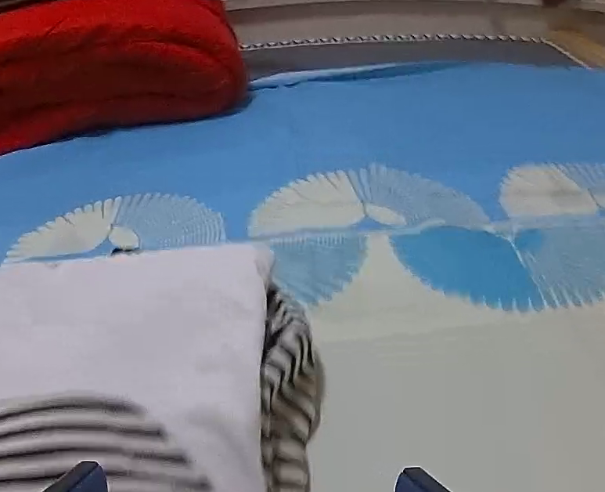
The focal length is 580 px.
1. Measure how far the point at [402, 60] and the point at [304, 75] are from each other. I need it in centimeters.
22.4
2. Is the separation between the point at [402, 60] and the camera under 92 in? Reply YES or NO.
YES.
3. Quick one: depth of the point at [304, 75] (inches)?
44.4
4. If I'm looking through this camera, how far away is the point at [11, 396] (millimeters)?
362
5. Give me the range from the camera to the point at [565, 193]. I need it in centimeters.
65.8
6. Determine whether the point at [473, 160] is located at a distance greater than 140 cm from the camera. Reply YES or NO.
NO.
